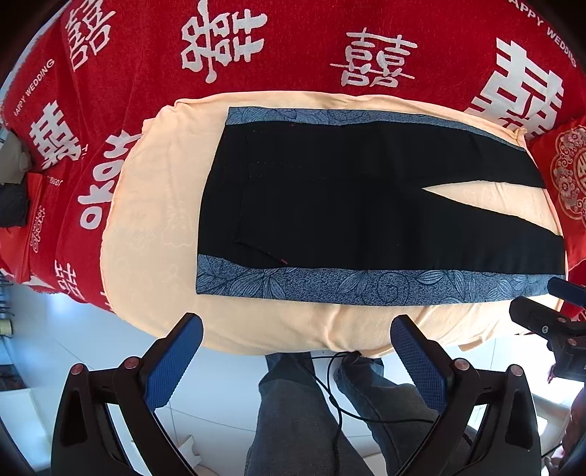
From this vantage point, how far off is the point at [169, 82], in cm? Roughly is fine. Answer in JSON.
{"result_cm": 31}
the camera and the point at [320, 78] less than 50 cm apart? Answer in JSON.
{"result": true}
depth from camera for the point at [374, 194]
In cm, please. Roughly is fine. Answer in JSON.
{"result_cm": 30}
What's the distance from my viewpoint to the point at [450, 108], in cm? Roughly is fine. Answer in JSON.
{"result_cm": 33}
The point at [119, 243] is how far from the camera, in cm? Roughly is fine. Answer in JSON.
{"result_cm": 32}
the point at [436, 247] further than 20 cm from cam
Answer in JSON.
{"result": true}
